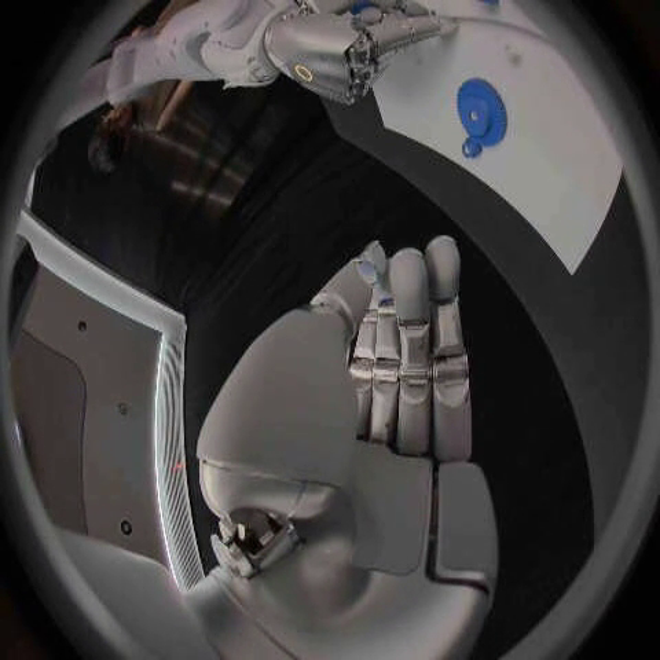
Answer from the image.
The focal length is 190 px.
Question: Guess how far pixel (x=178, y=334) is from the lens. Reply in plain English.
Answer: Somewhere near 1.164 m.

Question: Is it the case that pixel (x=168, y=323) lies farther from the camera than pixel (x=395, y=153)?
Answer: Yes

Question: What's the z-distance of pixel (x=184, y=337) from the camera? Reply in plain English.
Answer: That's 1.192 m.

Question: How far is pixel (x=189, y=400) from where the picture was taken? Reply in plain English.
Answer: The depth is 0.980 m.

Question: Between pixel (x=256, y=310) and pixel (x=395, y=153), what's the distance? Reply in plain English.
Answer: Approximately 0.742 m.

